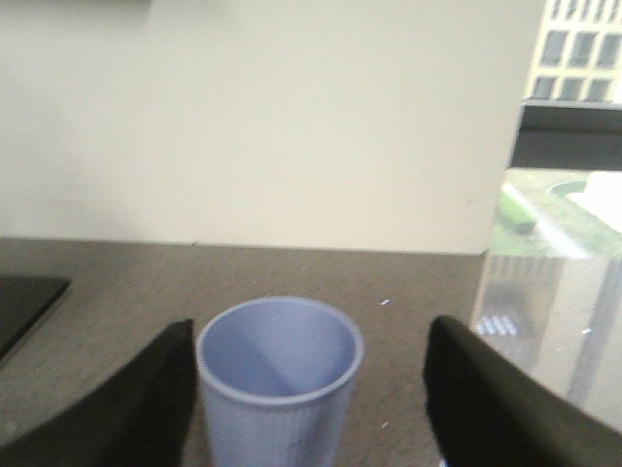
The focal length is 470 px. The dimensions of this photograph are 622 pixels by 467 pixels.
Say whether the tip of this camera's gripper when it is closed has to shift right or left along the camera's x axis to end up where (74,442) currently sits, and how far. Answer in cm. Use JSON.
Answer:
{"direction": "left", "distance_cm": 3.4}

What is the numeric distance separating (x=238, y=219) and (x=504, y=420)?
20.92 inches

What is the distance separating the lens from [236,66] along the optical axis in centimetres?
52.4

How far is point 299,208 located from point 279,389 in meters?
0.32

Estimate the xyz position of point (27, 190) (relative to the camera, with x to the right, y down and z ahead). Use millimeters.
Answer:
(-337, -39, 563)

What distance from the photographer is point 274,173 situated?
1.872ft

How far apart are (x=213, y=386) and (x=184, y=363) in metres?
0.12

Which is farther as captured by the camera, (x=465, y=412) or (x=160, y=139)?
(x=160, y=139)

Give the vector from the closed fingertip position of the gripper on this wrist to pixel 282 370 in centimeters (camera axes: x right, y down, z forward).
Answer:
(-2.0, 5.6, 16.9)

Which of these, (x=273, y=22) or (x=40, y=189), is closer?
(x=273, y=22)

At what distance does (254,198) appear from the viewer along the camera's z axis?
582 millimetres

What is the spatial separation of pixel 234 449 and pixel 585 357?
13.19 inches

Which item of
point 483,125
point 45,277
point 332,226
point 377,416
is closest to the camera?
point 377,416

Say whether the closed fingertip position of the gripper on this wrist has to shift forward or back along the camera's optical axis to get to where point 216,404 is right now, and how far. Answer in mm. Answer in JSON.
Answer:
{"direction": "forward", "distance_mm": 97}

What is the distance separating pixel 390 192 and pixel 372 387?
264 millimetres

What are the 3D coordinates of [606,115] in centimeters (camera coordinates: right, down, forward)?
(51.0, -18.9, 83.9)

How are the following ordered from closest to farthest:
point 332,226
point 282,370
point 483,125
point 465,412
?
point 465,412, point 282,370, point 483,125, point 332,226

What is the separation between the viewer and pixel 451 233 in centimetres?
58.2

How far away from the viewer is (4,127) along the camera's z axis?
0.54m

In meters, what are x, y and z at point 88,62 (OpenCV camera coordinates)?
(-0.243, -0.173, 0.516)

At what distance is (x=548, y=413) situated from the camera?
7.3 centimetres

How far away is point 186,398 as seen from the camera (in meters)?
0.10

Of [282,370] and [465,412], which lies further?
[282,370]

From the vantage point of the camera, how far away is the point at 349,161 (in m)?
0.56

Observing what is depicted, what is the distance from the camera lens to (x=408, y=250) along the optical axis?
59.4cm

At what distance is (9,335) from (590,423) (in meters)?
0.44

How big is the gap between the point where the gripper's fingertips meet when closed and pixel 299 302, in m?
0.16
